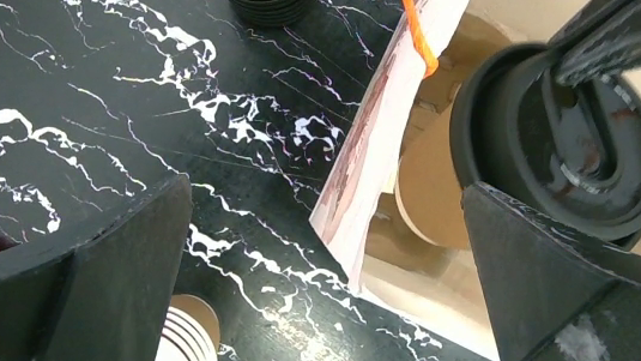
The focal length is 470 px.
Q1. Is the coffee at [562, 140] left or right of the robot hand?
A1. Right, as far as I can tell.

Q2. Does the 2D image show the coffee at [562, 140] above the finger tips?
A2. Yes.

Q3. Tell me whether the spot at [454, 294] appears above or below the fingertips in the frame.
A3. The spot at [454, 294] appears below the fingertips in the frame.

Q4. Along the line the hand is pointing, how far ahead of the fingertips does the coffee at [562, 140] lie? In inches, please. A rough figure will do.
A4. Around 1 inch forward.

